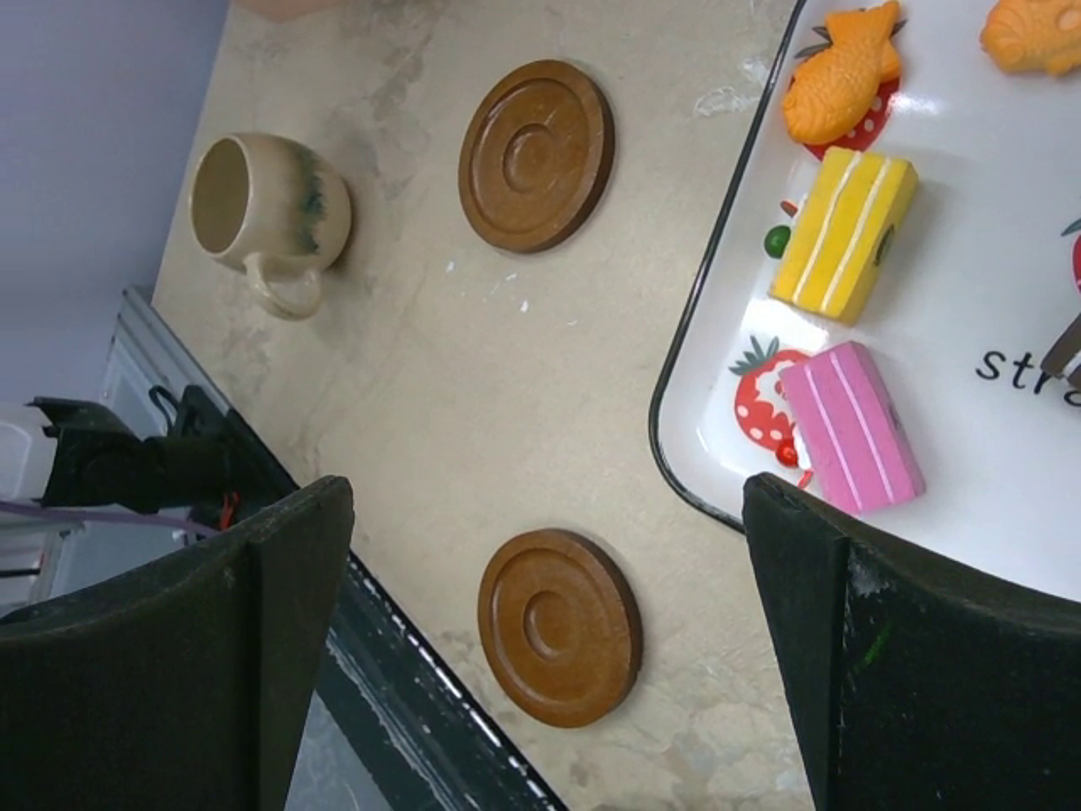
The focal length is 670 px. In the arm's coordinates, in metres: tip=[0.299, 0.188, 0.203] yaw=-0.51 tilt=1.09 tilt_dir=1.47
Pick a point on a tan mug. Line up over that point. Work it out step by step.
Tan mug: at (272, 212)
Where the gripper would land: (802, 468)
Error right in the picture ≈ -0.319 m
Error up in the picture ≈ 0.170 m
Picture right, in the arm's axes = (cos(yaw), sin(yaw)) = (cos(-0.51), sin(-0.51)) = (0.873, -0.488)
Picture up, in the arm's axes = (-sin(yaw), cos(yaw)) = (0.488, 0.873)
Move = error right * picture right + error up * picture up = -0.319 * (0.873, -0.488) + 0.170 * (0.488, 0.873) = (-0.196, 0.304) m
Target = tip + move = (0.299, 0.188) + (-0.196, 0.304) = (0.103, 0.492) m
Length of the move = sqrt((-0.196)^2 + 0.304^2) = 0.362 m
Lined up to begin with (within 0.02 m)? 0.362 >= 0.02, so no
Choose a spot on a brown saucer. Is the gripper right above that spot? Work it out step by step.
Brown saucer: at (558, 609)
Where the gripper would land: (802, 468)
Error right in the picture ≈ -0.136 m
Error up in the picture ≈ -0.080 m
Picture right, in the arm's axes = (cos(yaw), sin(yaw)) = (cos(-0.51), sin(-0.51)) = (0.873, -0.488)
Picture up, in the arm's axes = (-sin(yaw), cos(yaw)) = (0.488, 0.873)
Move = error right * picture right + error up * picture up = -0.136 * (0.873, -0.488) + (-0.080) * (0.488, 0.873) = (-0.158, -0.003) m
Target = tip + move = (0.299, 0.188) + (-0.158, -0.003) = (0.141, 0.185) m
Length of the move = sqrt((-0.158)^2 + (-0.003)^2) = 0.158 m
Lined up (within 0.02 m)? 0.158 >= 0.02, so no
